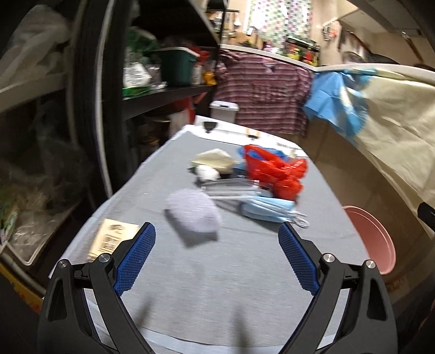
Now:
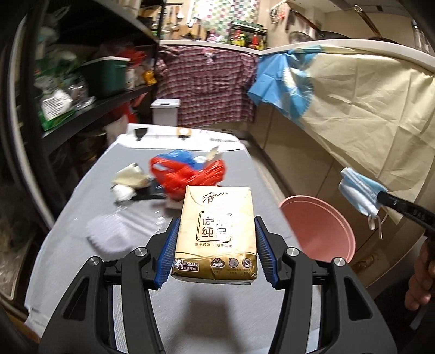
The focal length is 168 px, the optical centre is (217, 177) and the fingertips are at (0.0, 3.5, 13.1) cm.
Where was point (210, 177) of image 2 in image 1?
[296, 172]
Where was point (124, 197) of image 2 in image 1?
[210, 177]
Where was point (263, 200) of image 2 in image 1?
[332, 203]
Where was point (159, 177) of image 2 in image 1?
[250, 164]
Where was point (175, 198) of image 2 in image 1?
[264, 186]
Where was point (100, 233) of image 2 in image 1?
[190, 207]
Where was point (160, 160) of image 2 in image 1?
[254, 148]
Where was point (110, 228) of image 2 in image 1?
[202, 204]
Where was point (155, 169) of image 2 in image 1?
[247, 155]
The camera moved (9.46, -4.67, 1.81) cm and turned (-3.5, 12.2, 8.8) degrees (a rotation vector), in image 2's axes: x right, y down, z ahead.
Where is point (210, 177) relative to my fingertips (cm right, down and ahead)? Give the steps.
Match in image 1: (296, 172)
Lens distortion: too large to triangulate
Depth by eye ≈ 30.3 cm
Right of the camera = (x - centre x) · depth / focal length = (210 - 217) · 30.3 / 168 = -1.3 cm
Down from the camera = (y - centre y) · depth / focal length = (177 - 177) · 30.3 / 168 = 0.0 cm
From the fingertips = (right, down, depth) - fingertips = (-1.3, 0.0, 30.3) - (0.0, 3.5, 13.1) = (-1.3, -3.5, 17.2) cm
Between the fingers? no
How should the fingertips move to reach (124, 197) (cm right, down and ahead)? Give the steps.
Match in image 1: (210, 177)
Lens distortion: too large to triangulate
Depth by eye ≈ 28.0 cm
Right of the camera ≈ -17.6 cm
Down from the camera ≈ 3.8 cm
From the fingertips = (right, down, depth) - fingertips = (-17.6, 3.8, 28.0) - (0.0, 3.5, 13.1) = (-17.6, 0.3, 14.9) cm
Between the fingers? no
